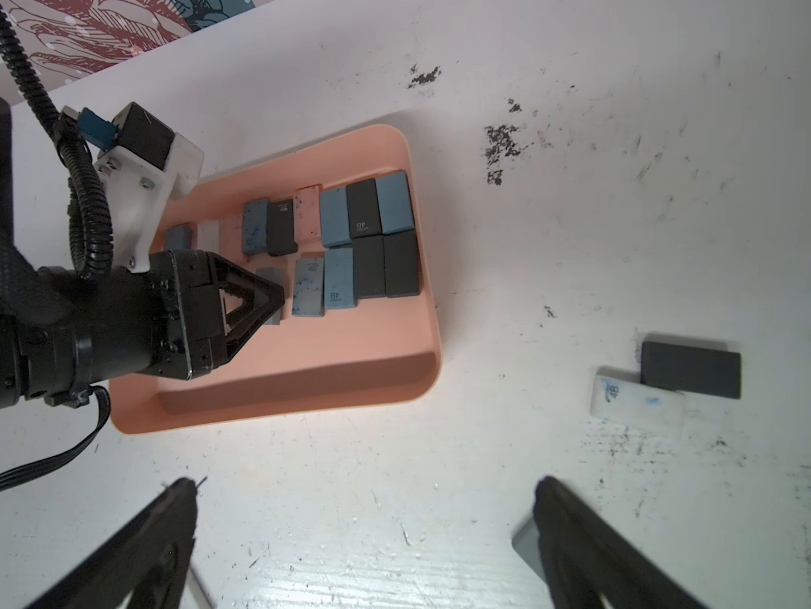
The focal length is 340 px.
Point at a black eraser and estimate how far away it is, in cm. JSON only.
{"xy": [677, 369], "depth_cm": 20.2}
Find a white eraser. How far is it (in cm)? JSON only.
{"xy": [633, 404], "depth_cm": 20.5}
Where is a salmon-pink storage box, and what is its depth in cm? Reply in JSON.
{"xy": [363, 356], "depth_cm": 26.5}
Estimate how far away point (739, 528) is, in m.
0.189
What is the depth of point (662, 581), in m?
0.062
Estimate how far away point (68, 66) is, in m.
0.450
